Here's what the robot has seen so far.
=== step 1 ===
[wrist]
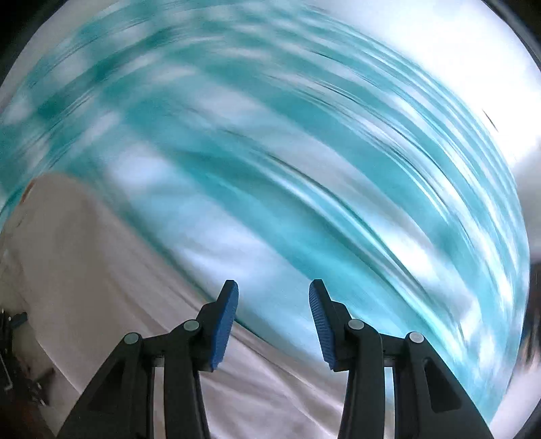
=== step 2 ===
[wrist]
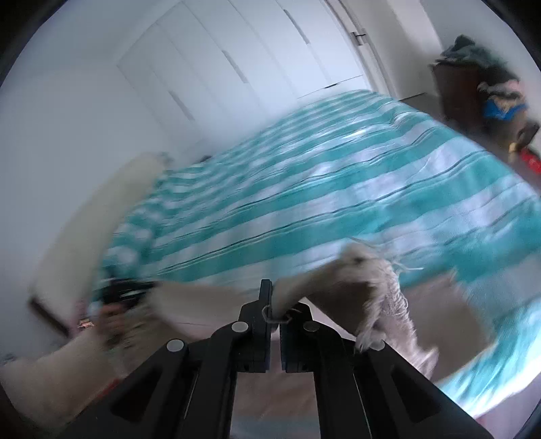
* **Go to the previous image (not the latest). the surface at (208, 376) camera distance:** 144mm
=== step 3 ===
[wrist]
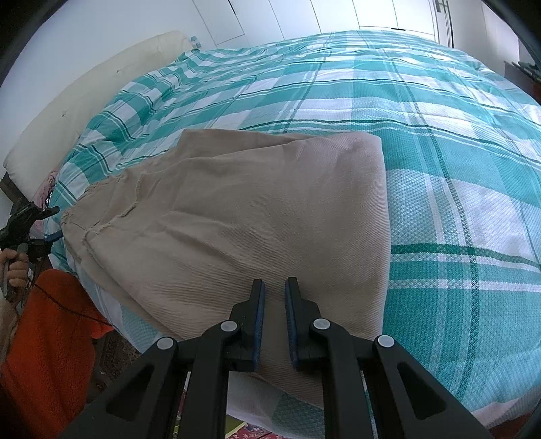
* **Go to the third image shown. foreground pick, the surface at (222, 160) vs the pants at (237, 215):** The pants at (237, 215)
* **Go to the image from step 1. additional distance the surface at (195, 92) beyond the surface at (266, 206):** 40mm
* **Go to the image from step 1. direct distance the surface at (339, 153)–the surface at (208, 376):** 276mm
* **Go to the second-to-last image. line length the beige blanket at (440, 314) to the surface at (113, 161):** 2187mm
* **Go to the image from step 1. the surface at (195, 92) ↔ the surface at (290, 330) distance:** 323mm
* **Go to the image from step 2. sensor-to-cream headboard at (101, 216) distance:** 1075mm
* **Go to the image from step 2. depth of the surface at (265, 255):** 502mm
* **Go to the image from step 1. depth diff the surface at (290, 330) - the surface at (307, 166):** -51mm
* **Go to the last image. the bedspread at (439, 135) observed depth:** 157mm
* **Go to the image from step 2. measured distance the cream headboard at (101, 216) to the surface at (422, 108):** 3121mm
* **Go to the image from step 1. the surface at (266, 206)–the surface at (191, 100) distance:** 194mm
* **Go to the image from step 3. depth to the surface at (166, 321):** 116mm
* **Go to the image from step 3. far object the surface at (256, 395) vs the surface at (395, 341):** The surface at (256, 395)
